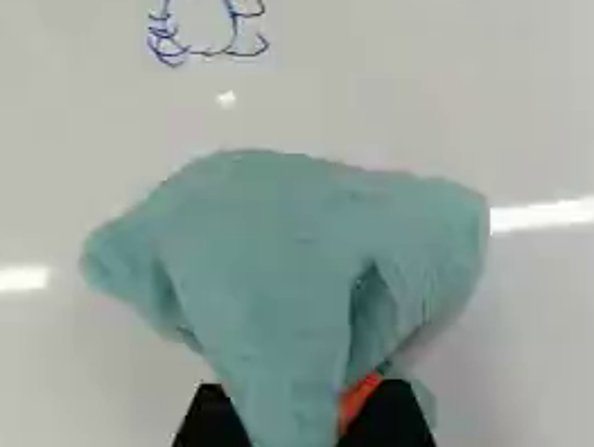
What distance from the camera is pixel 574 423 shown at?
232 mm

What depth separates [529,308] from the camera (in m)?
0.26

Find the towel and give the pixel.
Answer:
(287, 244)

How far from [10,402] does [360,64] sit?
0.26 meters

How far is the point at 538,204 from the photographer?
282 millimetres

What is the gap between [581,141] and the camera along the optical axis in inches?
11.71

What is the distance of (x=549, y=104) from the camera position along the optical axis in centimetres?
30.9

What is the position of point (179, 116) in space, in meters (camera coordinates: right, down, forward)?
(-0.067, -0.060, 0.317)

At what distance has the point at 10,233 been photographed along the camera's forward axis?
0.29 m

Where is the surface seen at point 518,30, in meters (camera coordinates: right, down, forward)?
(0.132, -0.114, 0.334)

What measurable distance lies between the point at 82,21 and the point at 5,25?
1.96 inches

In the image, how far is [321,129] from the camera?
0.31 meters

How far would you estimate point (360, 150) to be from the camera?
0.987 feet

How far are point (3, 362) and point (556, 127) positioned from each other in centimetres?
31.3
